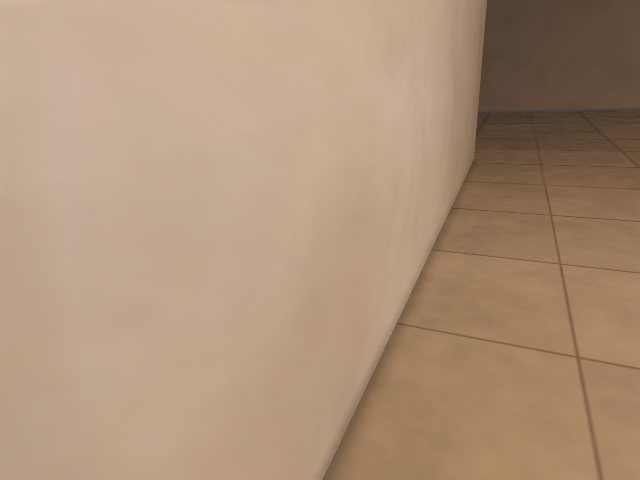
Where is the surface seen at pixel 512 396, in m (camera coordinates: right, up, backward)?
(0.345, -0.281, -0.743)

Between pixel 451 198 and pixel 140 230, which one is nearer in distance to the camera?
pixel 140 230

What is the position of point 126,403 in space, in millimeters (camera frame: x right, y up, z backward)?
(-121, -103, -260)

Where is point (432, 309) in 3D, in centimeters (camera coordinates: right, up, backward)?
(27.8, -17.1, -102.2)

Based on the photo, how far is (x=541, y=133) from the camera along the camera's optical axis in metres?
3.299

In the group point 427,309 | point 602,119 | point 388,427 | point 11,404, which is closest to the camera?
point 11,404

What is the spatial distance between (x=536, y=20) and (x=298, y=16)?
5209 millimetres

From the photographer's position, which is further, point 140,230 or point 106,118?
point 140,230

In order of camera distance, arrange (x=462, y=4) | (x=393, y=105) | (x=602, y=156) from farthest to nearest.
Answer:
1. (x=602, y=156)
2. (x=462, y=4)
3. (x=393, y=105)

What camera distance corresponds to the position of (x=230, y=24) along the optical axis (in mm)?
313

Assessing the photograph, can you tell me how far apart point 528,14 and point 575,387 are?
4.981m

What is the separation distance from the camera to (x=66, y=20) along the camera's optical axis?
20.1 centimetres

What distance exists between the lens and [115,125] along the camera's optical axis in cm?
23.2

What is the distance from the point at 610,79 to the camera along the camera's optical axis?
174.41 inches

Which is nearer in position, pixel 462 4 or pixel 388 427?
pixel 388 427

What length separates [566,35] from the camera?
444.5 cm

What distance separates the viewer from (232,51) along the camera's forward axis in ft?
1.045

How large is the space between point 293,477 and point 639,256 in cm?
123.0

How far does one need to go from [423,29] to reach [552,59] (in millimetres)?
4606

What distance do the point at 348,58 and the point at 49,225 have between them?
43.5 cm

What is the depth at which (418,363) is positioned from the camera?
84.0 centimetres

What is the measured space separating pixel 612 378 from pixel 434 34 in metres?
0.851

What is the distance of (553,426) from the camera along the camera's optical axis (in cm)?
67.8
